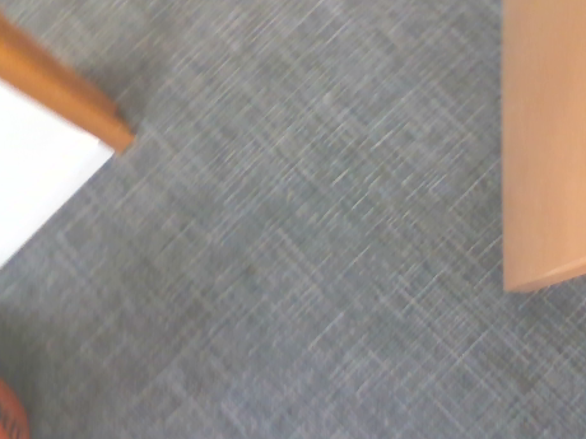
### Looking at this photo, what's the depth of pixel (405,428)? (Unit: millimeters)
1076 mm

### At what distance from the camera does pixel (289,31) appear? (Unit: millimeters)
1177 mm

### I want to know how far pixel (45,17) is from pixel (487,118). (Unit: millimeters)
710 mm

